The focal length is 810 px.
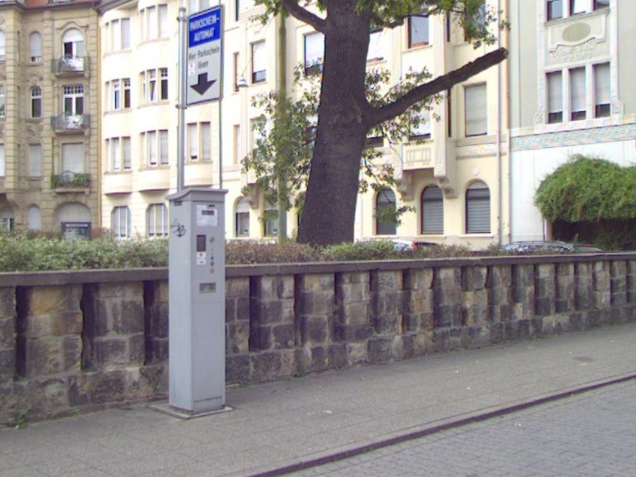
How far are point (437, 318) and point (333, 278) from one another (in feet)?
6.32

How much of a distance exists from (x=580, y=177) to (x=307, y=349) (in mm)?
22362

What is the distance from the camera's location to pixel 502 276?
11.0m

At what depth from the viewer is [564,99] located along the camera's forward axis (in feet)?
99.7

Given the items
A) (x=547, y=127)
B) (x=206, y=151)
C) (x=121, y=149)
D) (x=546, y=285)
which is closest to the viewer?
(x=546, y=285)

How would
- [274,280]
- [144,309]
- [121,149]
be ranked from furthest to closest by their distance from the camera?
[121,149], [274,280], [144,309]

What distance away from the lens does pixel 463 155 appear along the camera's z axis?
32.8 meters

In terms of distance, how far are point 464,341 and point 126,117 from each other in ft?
134

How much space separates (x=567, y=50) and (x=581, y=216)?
5.97m

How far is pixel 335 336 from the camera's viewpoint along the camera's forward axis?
28.2ft

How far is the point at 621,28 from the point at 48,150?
116 ft

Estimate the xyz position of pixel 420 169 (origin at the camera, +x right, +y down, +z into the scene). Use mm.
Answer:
(4105, -2749, 34189)

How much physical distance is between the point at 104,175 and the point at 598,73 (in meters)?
30.9

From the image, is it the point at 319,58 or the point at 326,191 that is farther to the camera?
the point at 319,58

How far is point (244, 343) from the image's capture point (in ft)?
24.8

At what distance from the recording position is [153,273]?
6.73 m

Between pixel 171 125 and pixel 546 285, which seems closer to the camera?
pixel 546 285

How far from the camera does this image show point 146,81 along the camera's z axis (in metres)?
46.1

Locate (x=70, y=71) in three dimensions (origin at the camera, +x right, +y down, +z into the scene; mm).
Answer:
(-15809, -10273, 50093)

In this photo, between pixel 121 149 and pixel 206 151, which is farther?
pixel 121 149

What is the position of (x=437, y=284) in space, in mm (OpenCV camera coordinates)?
(1394, 529, 10034)

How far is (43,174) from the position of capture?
51.0m

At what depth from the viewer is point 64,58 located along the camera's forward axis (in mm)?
51141
